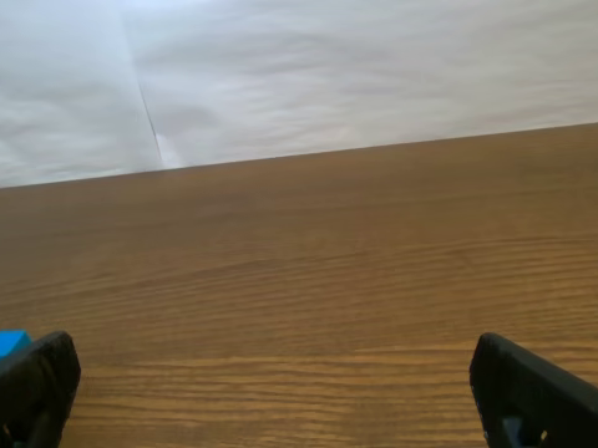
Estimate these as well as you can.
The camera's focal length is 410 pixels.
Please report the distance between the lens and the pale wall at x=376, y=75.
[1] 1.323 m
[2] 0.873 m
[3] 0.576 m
[3] 0.576 m
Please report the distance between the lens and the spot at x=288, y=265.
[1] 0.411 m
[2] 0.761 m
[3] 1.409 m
[1] 0.411 m
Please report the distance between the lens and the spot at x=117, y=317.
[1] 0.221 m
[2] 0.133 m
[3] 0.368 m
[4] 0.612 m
[3] 0.368 m
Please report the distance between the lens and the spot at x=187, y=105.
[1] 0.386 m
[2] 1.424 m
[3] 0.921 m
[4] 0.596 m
[4] 0.596 m
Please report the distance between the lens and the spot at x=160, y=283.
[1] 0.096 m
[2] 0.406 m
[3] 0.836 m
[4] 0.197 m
[2] 0.406 m
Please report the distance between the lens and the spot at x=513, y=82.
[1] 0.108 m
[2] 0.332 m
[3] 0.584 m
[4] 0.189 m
[3] 0.584 m
